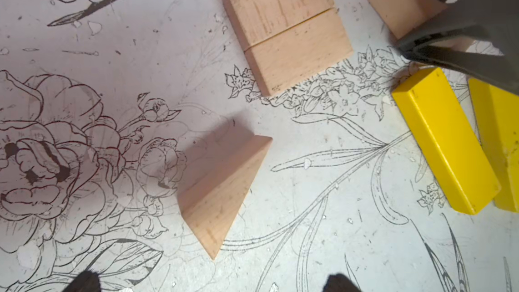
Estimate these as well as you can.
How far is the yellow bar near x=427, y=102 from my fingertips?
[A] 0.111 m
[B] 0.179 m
B
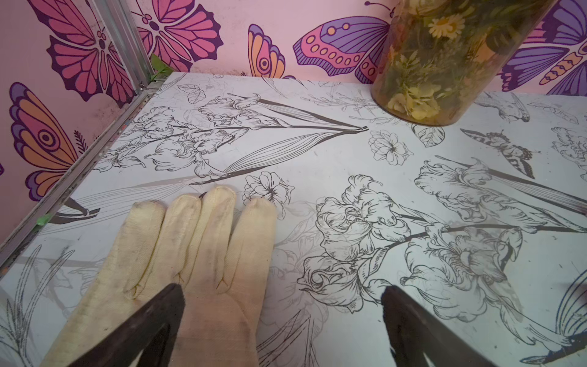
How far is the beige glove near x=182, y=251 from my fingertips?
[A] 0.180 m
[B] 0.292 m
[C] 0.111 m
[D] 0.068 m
C
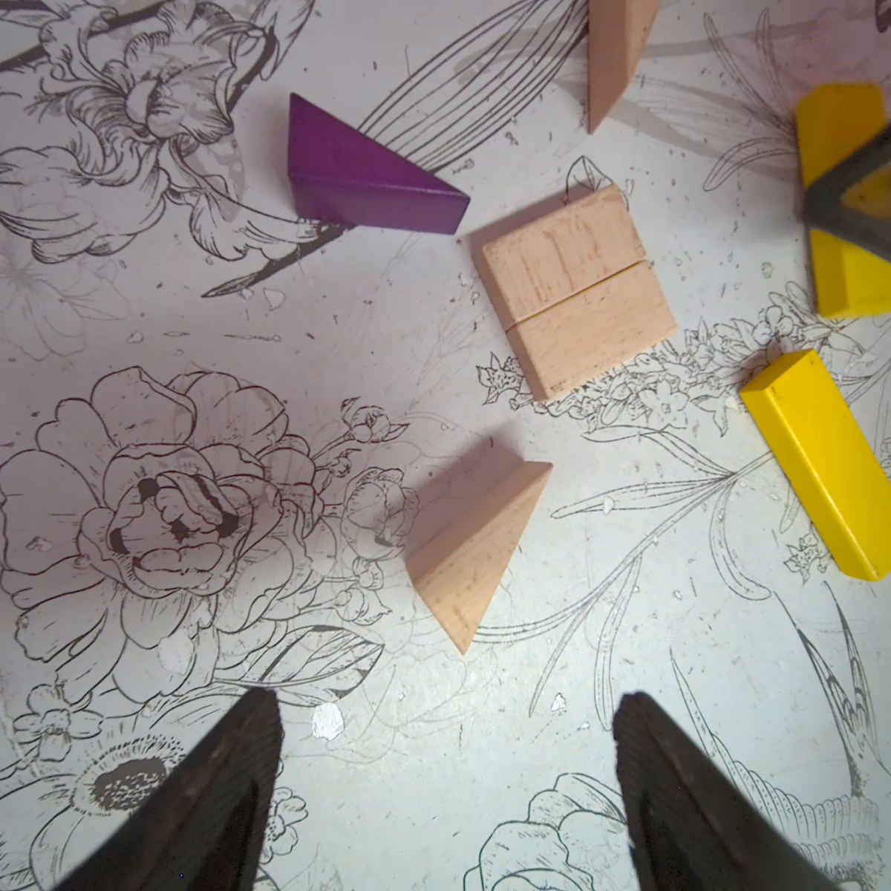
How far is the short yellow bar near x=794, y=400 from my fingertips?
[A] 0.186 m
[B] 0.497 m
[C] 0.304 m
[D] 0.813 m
A
